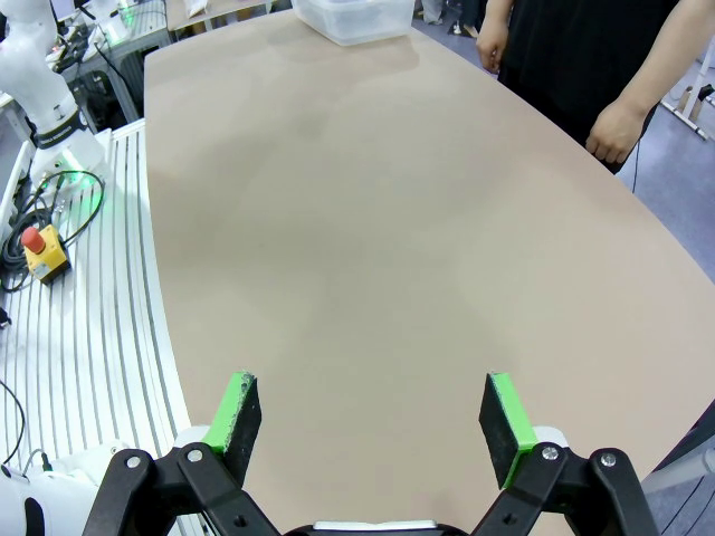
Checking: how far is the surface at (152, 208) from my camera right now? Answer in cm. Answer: 48.0
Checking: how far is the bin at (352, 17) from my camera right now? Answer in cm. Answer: 66.1
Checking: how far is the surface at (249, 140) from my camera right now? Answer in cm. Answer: 54.9
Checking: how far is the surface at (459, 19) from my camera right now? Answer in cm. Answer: 282.8
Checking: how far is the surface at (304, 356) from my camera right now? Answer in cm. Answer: 35.5
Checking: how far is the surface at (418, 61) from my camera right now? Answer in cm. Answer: 67.1
